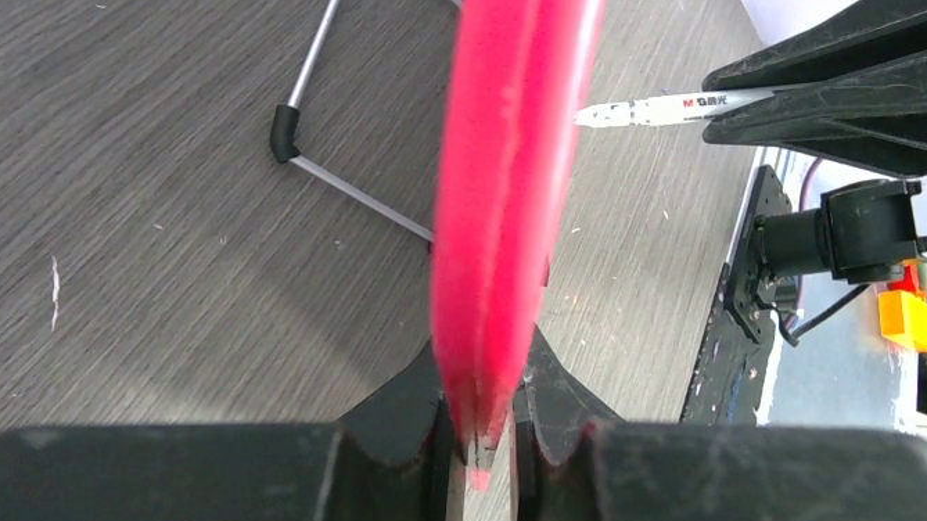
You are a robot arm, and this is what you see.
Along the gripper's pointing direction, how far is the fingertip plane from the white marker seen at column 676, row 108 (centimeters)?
Close to 9.3 cm.

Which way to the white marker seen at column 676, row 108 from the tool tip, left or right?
Looks like right.

